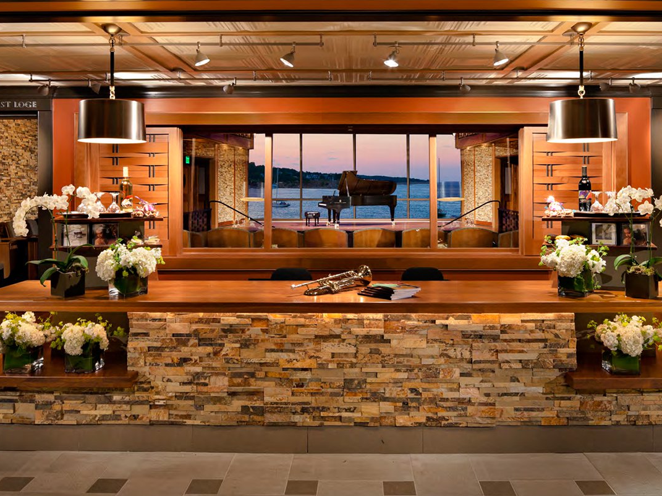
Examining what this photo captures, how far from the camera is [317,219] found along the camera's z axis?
1275cm

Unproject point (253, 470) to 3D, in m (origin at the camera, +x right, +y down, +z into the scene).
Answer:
(-0.47, 1.37, 4.28)

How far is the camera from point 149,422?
182 inches

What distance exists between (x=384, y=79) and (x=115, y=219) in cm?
352

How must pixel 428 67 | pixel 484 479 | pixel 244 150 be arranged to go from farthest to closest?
pixel 244 150
pixel 428 67
pixel 484 479

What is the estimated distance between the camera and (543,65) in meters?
7.03

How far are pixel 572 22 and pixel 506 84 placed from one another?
2.72 m

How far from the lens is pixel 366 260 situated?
26.7 ft

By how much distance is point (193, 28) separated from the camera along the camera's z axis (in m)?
5.65

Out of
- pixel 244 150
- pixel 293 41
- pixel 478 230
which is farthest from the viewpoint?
pixel 244 150

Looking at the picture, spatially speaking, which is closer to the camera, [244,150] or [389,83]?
[389,83]

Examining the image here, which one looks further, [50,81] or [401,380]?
[50,81]

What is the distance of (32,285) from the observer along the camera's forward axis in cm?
539

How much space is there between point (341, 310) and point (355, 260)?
12.7 ft

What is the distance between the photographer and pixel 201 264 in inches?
325

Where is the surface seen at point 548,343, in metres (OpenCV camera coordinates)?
(1.41, 0.62, 4.47)

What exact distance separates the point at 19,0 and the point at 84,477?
2713 mm

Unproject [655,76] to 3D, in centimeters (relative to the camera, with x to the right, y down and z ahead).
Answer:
(357, -189, 763)

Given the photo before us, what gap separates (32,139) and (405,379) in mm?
11029

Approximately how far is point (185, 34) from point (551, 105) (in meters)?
2.99

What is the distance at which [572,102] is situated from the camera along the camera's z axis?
4987 millimetres

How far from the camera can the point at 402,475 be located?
4177mm

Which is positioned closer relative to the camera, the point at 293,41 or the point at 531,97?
the point at 293,41
